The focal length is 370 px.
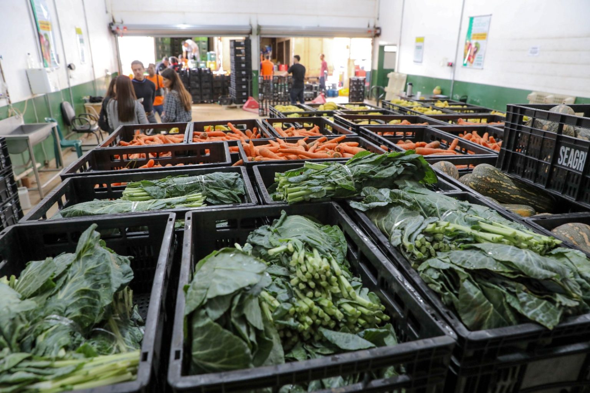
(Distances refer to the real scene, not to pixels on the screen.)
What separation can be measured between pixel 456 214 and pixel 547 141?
970 mm

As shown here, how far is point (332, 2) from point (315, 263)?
13021 mm

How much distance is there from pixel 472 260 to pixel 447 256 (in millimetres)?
96

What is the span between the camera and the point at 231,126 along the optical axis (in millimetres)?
4289

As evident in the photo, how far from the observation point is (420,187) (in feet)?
6.61

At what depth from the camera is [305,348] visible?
125 cm

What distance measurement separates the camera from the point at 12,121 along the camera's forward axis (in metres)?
5.38

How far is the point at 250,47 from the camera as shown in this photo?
12.4 meters

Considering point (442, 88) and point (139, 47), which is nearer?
point (442, 88)

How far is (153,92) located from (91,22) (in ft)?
17.3

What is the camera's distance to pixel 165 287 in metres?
1.28

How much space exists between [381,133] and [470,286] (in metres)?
3.21

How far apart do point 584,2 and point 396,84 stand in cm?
619

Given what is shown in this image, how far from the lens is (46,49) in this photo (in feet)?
22.6

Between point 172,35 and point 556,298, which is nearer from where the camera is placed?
point 556,298

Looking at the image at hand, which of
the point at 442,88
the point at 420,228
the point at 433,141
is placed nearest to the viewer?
the point at 420,228

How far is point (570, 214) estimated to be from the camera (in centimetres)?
195

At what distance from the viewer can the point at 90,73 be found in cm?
959

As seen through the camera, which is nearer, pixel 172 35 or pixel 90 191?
pixel 90 191

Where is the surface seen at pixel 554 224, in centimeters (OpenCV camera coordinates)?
(135, 15, 191)

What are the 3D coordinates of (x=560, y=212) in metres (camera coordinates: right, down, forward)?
(1.73, 0.11, 2.41)

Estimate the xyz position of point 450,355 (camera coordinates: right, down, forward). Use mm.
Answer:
(425, 435, 1008)

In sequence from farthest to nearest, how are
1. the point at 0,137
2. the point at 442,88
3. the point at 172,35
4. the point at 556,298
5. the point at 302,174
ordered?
the point at 172,35 > the point at 442,88 > the point at 0,137 > the point at 302,174 > the point at 556,298
